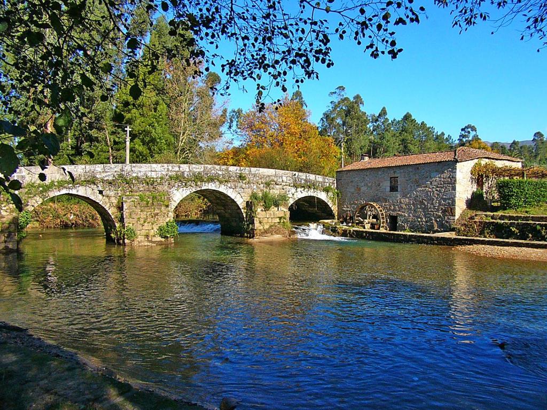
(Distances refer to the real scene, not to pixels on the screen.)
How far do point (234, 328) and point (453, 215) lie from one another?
13.6 m

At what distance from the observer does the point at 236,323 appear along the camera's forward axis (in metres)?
6.50

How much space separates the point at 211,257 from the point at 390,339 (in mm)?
8514

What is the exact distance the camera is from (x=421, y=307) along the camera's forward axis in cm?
736

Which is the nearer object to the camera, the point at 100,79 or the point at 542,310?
the point at 100,79

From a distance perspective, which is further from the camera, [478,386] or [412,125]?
[412,125]

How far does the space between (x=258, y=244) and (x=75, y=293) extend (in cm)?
909

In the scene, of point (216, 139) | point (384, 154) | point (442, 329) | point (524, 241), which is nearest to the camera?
point (442, 329)

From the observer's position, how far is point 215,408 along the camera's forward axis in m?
3.53

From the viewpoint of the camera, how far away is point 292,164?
2638cm

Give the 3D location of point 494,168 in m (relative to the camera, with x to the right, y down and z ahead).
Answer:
(9.78, -1.59, 17.36)

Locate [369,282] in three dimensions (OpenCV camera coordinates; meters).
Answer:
(2.30, 1.86, 9.41)

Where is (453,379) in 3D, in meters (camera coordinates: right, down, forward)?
(2.05, 1.99, 4.48)

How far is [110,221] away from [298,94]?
33.2 m

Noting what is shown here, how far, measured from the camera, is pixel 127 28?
3771 millimetres

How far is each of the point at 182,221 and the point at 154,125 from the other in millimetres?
6761

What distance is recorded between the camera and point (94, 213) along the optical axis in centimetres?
2427

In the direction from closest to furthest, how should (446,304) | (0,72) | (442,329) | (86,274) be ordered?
(0,72), (442,329), (446,304), (86,274)

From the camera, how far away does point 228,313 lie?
705 cm

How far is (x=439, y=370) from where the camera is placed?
473 cm

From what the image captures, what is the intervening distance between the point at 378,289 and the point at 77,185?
11.7 m

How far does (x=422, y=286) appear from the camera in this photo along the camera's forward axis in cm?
902

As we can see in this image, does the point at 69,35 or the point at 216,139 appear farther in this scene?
the point at 216,139
